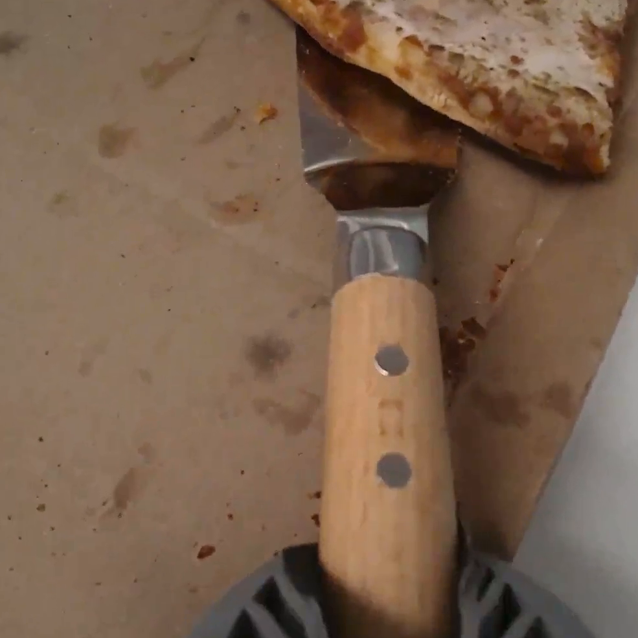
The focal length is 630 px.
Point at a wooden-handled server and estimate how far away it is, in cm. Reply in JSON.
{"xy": [378, 153], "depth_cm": 14.9}
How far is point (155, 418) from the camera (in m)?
0.15
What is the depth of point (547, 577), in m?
0.15
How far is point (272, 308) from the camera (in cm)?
15.8
